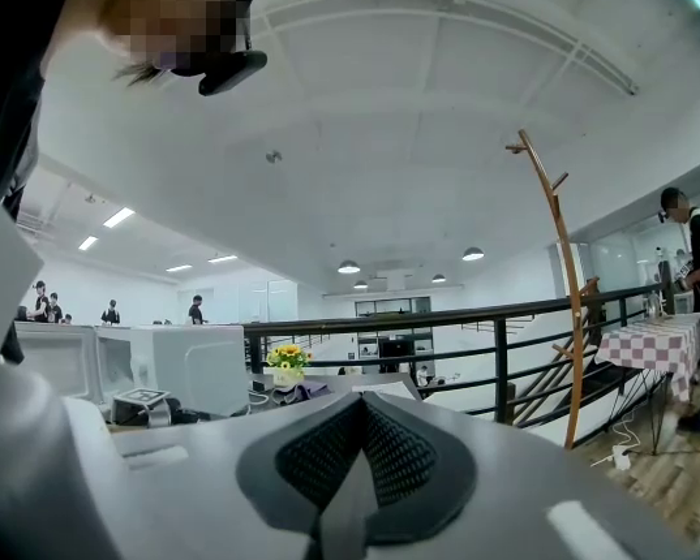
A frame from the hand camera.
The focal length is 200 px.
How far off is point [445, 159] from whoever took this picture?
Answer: 9.3 feet
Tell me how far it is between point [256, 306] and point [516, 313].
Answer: 17.8 feet
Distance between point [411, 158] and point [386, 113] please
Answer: 3.0 feet
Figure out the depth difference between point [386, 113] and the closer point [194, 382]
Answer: 6.1 feet
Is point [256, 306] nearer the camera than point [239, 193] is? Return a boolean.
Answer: false
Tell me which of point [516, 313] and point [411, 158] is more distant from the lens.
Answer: point [411, 158]
